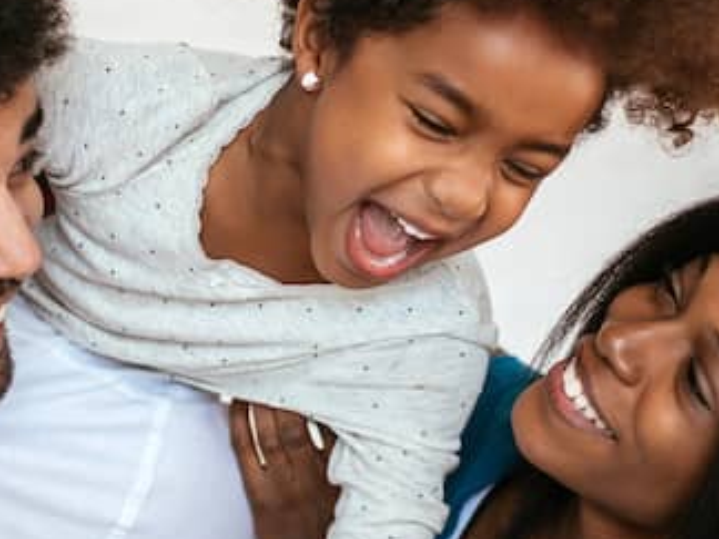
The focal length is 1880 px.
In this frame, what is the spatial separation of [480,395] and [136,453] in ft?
1.26

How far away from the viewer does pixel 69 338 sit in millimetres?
1632

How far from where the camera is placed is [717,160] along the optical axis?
4601 mm

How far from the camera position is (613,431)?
1594 millimetres

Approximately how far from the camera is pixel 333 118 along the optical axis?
56.4 inches

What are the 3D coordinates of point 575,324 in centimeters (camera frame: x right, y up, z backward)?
(24, -6, -207)

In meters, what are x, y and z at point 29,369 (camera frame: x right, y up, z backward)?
(-0.28, -0.08, -1.61)

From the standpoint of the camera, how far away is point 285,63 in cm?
159

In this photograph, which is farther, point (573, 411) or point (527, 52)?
point (573, 411)

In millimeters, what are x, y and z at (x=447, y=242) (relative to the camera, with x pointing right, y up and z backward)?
(68, 21, -1444)

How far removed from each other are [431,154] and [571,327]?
0.62m

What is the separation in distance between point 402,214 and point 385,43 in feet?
0.43

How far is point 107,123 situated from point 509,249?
2.56 m

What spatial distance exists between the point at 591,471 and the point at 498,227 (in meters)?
0.28

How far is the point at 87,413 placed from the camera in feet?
5.30

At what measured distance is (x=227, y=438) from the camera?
1.68 m

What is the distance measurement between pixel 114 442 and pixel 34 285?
152mm

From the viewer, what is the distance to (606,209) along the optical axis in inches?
169

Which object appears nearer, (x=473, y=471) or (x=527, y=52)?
(x=527, y=52)

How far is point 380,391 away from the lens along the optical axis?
5.22 feet
